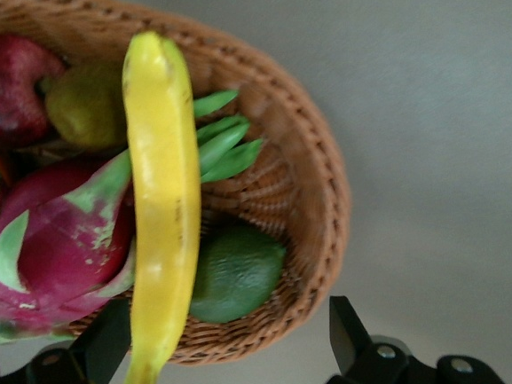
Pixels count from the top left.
how far till the fingertips are even with the green lime seen at (241, 259)
A rough figure will do. Answer: approximately 71 millimetres
Left/right offset of the dark red apple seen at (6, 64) with respect to the end effector? A rough figure will do. Answer: 137 millimetres left
Where does the basket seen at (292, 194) sit relative to the end effector, in its frame, along all three axes? A rough figure will do. Answer: 44 millimetres right, 34 millimetres up, 114 millimetres forward
wrist camera vertical offset from the gripper axis to the dark red apple
A rough figure will do. Answer: 123 millimetres up
How far must I push the gripper forward so the fingertips line up with the dark red apple? A rough figure will do. Answer: approximately 58 millimetres
